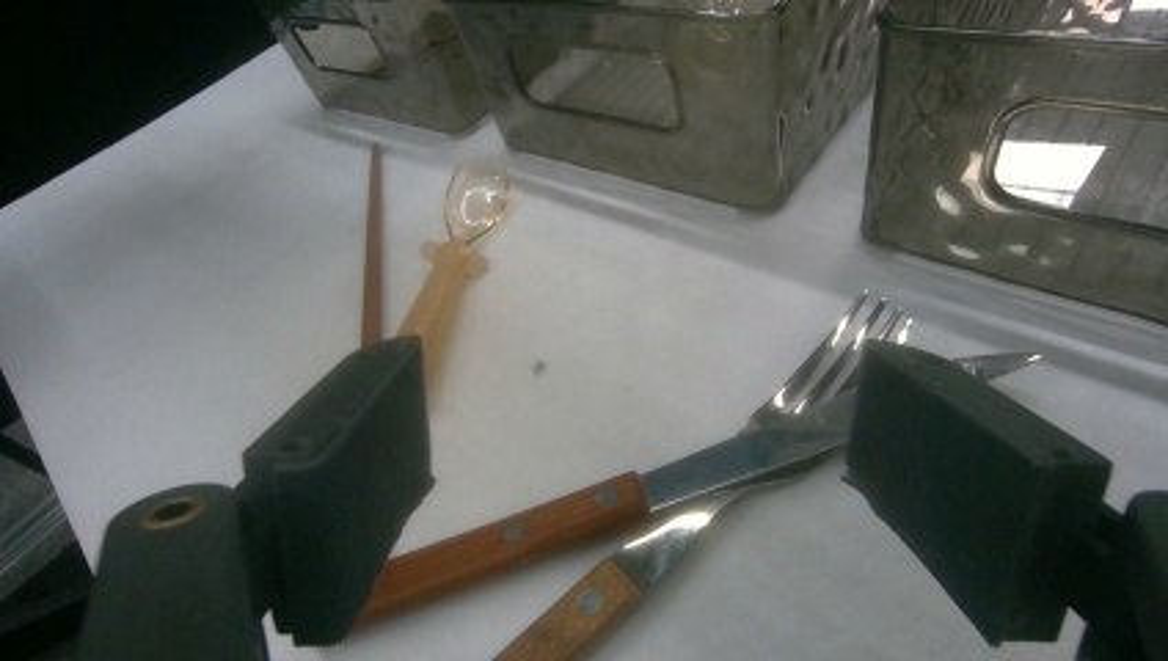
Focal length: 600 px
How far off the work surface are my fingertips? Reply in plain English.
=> I'd estimate 70 millimeters.
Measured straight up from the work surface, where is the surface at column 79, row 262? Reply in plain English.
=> Its height is 0 millimeters.
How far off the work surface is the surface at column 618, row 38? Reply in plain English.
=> Its height is 66 millimeters.
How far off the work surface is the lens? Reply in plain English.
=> The camera is at 160 millimeters.
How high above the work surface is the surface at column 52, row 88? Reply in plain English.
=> It's 35 millimeters up.
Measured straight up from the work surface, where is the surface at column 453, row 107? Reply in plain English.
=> It's 16 millimeters up.
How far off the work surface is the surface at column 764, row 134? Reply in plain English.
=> It's 36 millimeters up.
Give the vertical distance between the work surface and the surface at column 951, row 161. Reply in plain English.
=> It's 41 millimeters up.
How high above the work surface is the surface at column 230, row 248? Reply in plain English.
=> It's 0 millimeters up.
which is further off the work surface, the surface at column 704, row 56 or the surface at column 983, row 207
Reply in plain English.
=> It's the surface at column 704, row 56.
